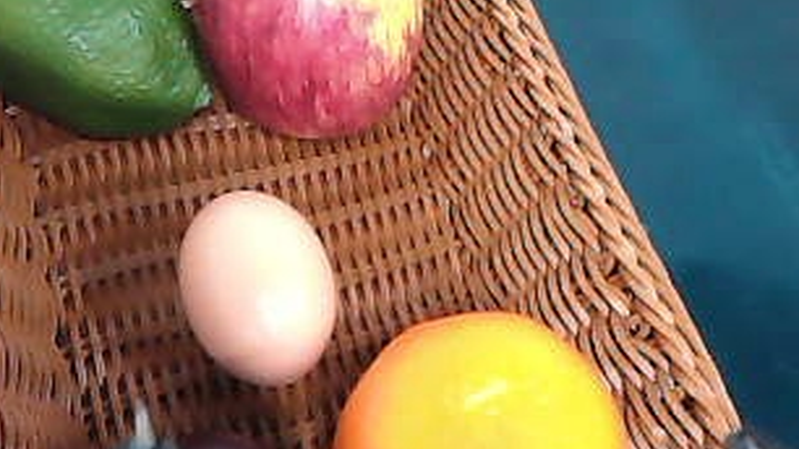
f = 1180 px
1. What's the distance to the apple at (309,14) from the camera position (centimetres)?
35.0
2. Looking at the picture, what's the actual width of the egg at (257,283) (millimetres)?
44
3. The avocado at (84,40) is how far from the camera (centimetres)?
35.3
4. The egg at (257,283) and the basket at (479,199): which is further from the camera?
basket
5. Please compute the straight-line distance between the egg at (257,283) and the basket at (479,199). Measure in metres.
0.089
